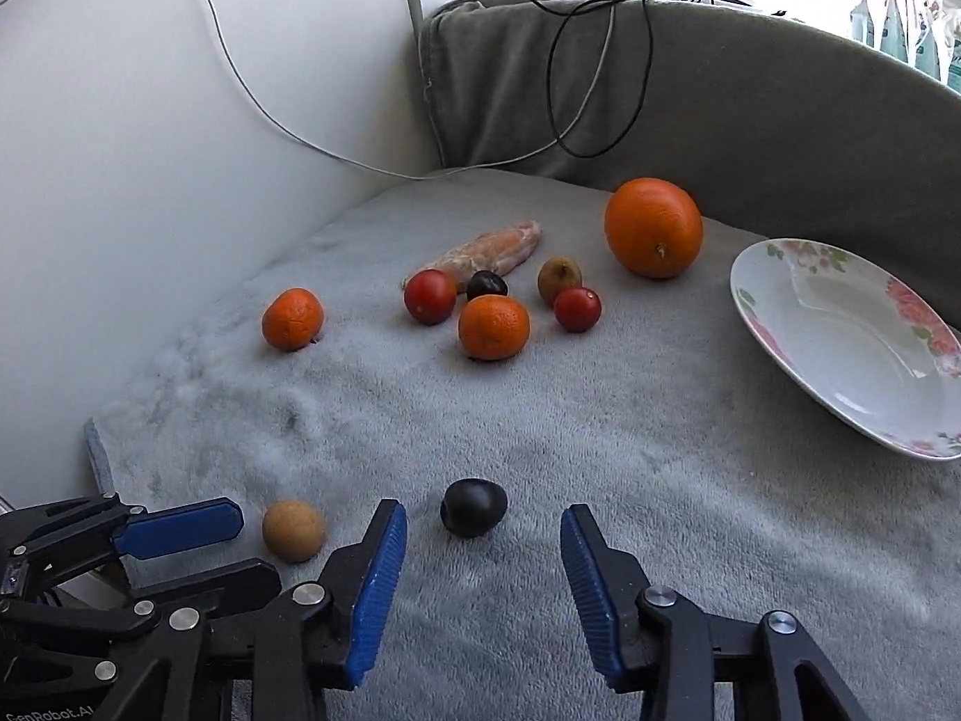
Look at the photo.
**Working up from the photo's lower edge, would the small brownish fruit at (558,277) be met sooner than the dark plum at (473,506)?**
no

**If a point cloud filter discards everything beyond a cutoff distance, which of the dark plum at (473,506) or the small brownish fruit at (558,277) could survive while the other is cut?**
the dark plum

